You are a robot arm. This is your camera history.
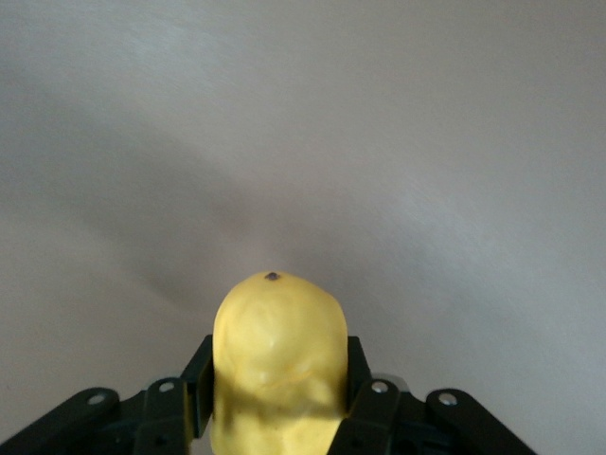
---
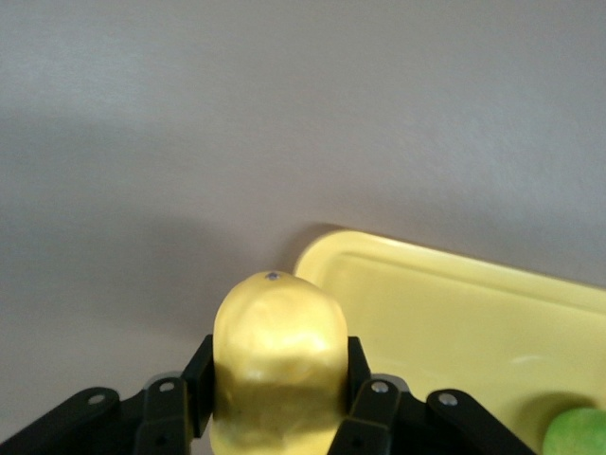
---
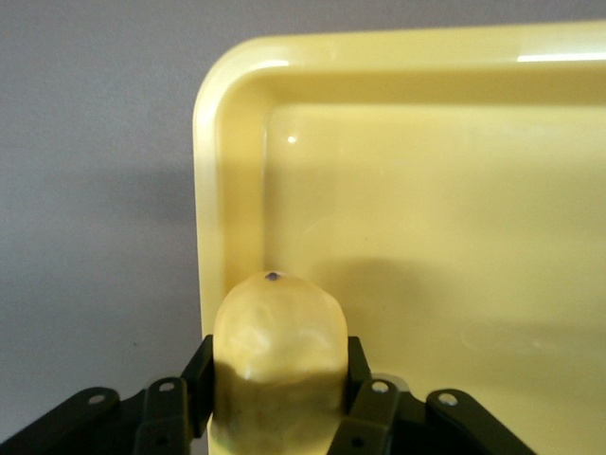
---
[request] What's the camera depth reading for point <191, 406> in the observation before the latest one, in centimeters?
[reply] 12.1
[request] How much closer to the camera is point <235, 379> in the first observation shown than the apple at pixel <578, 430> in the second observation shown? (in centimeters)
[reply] 17.3
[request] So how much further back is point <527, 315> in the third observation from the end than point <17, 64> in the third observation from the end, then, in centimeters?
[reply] 7.3
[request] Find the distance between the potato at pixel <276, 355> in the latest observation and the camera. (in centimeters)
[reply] 11.6
